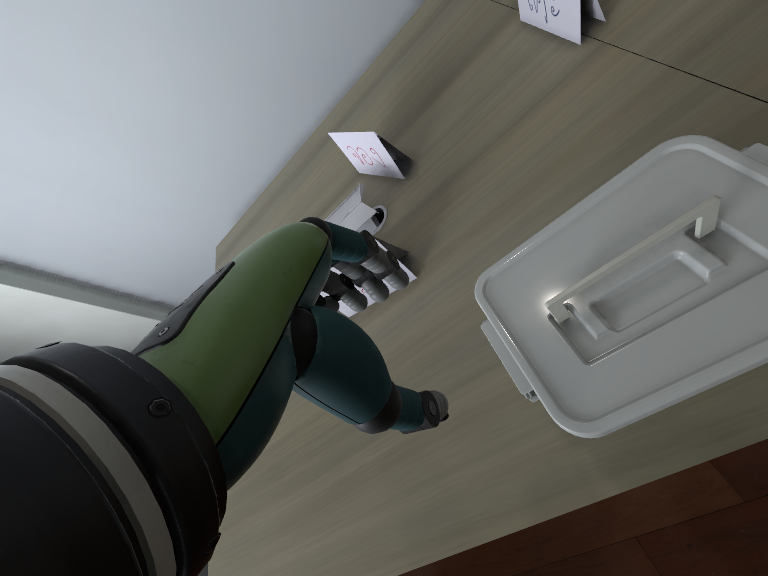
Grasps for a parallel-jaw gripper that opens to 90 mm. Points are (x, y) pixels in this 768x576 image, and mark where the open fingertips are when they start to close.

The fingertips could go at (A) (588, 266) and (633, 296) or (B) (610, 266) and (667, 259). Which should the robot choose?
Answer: A

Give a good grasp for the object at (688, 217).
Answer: [[615, 249], [651, 284]]

